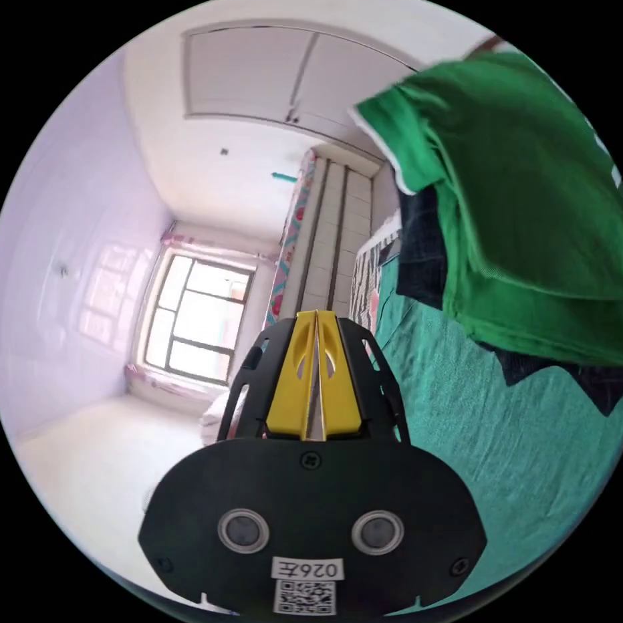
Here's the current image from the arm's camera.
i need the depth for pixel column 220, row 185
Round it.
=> approximately 2.1 meters
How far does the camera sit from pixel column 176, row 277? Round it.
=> approximately 3.0 meters
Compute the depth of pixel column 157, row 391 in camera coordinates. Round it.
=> approximately 2.3 meters
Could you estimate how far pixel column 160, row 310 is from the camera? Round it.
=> approximately 2.8 meters
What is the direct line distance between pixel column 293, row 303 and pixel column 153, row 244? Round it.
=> approximately 3.1 meters
